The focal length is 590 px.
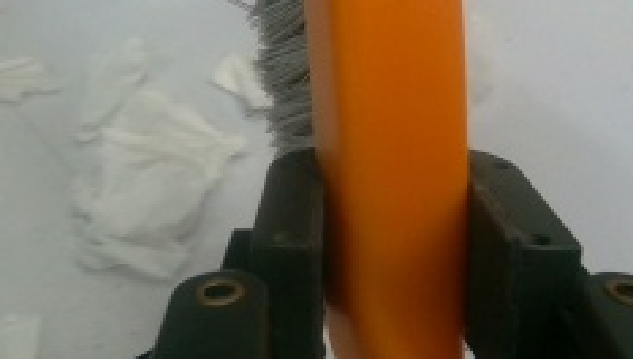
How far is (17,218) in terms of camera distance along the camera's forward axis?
0.226 metres

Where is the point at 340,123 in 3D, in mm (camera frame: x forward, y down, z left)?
(87, -8, -4)

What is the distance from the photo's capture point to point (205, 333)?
0.211ft

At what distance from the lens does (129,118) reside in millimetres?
244

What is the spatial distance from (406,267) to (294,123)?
5.9cm

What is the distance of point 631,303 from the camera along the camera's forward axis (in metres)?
0.067

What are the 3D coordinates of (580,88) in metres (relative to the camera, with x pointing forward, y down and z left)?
(0.276, -0.043, -0.126)

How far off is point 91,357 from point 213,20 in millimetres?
164

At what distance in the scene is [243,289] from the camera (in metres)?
0.072

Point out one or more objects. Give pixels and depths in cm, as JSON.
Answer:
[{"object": "brush handle", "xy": [387, 112], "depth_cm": 8.5}]

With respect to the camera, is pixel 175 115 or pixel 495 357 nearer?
pixel 495 357

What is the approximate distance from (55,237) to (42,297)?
0.023 meters

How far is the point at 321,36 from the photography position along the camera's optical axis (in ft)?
0.286

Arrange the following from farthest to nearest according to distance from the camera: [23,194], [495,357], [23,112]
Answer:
[23,112] → [23,194] → [495,357]

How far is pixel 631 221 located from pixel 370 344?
18.8cm

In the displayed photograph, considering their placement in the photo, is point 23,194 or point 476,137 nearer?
point 23,194

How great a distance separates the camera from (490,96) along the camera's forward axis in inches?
10.60

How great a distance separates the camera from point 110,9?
28.9 centimetres
